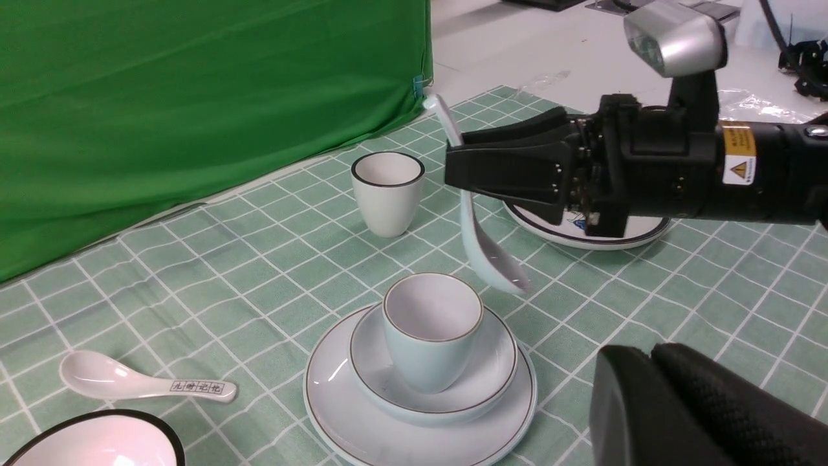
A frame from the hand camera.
Is a finger opening of 4 in wide enough for the cup? Yep
camera frame: the location of the cup at <432, 306> relative to the plate at <372, 439>, as left/right, up/down, forward/back distances? Right by 1.7 in; up by 3.6 in; forward by 1.2 in
